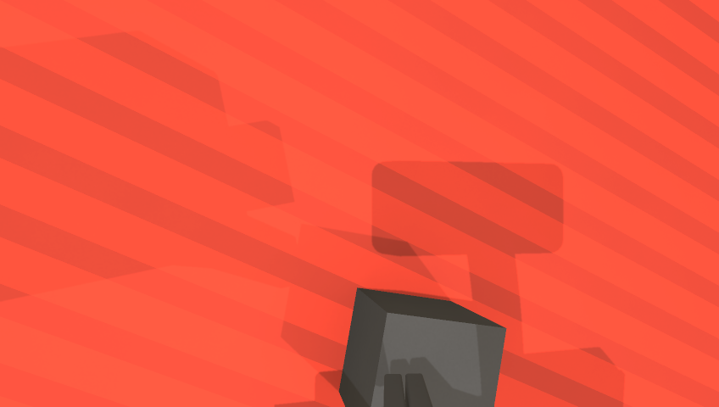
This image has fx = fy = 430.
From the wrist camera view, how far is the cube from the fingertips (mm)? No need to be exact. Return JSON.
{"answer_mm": 17}
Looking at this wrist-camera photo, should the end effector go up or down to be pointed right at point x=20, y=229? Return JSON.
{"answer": "up"}
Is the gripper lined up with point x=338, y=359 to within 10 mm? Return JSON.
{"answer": false}
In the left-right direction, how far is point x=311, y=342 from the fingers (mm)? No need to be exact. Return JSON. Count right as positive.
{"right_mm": -29}
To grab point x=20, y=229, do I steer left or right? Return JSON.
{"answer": "left"}
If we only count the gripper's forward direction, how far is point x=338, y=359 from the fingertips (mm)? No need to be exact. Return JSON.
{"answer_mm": 43}
